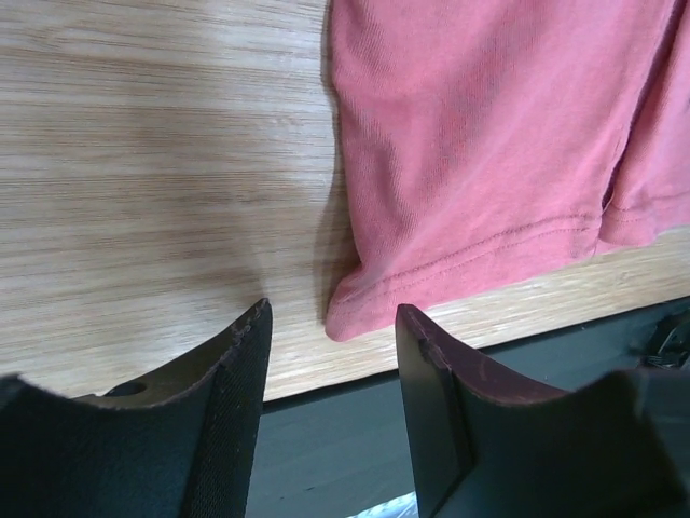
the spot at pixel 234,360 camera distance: 9.5 cm
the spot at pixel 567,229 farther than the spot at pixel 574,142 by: 2.7 cm
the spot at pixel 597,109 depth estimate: 17.3 cm
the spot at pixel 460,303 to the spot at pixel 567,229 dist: 6.4 cm
